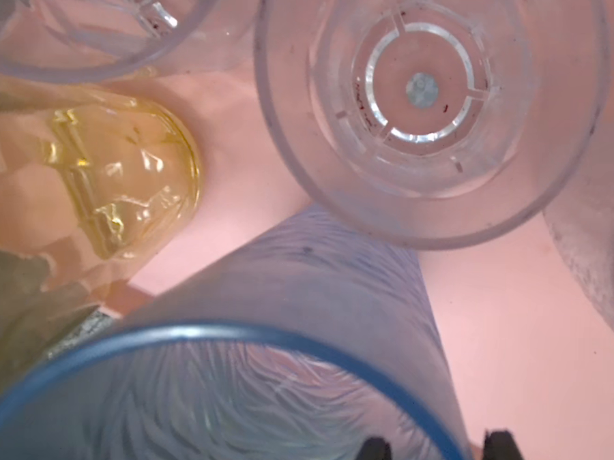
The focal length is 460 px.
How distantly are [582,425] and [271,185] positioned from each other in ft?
0.609

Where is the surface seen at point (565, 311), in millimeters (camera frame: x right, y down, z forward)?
(121, 37, 196)

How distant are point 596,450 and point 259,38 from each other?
23.5 cm

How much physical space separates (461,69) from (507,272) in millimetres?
88

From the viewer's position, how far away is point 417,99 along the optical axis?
7.33 inches

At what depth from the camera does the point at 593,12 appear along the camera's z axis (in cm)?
9.1

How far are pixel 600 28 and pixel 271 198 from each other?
0.146 meters

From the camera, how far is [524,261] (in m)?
0.195

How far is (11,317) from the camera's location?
0.366 feet

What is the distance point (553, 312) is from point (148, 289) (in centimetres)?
18.3

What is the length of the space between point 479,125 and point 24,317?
15.5cm

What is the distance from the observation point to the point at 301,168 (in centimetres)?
11.6

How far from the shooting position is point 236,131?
0.673ft

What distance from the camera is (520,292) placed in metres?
0.198

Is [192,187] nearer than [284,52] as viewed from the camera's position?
No

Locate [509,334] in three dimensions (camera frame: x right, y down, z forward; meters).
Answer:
(0.095, 0.047, 0.203)

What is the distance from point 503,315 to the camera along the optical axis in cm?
20.2

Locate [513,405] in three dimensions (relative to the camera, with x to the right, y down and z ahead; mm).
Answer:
(100, 81, 211)

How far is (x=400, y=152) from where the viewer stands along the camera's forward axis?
193mm
